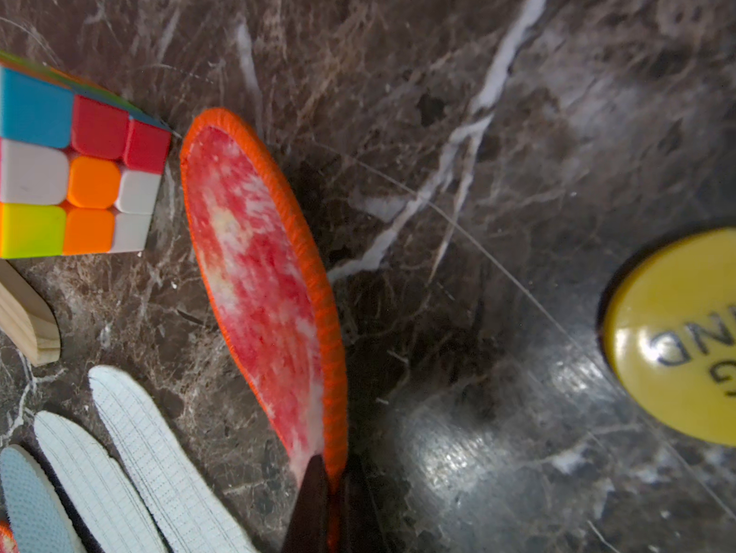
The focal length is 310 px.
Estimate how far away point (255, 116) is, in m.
0.120
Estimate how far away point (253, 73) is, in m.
0.117
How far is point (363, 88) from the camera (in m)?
0.104
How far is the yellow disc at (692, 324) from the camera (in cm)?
7.4
